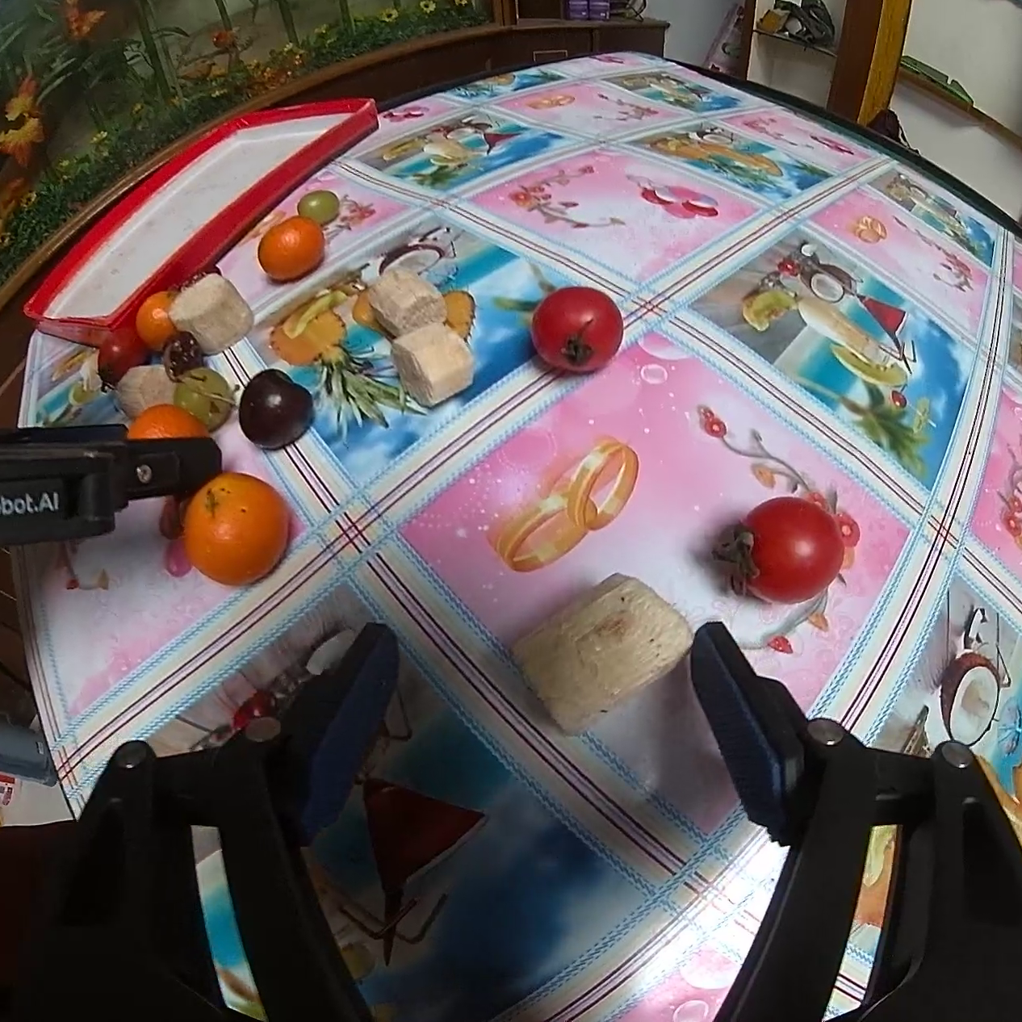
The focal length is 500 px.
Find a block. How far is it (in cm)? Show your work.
Location: (617, 637)
Edges: (537, 694), (668, 603)
Apparent size = √((668 - 537)² + (694 - 603)²) = 160 px
True size ≈ 3.4 cm
Distance from the camera = focal length × true size / apparent size = 500 × 3.4 / 160 = 10.6 cm
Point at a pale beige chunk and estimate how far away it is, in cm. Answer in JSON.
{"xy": [406, 302], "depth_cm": 16.5}
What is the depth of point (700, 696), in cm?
10.5
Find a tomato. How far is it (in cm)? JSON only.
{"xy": [576, 328], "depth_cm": 15.0}
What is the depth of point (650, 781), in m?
0.11
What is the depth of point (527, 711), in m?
0.12
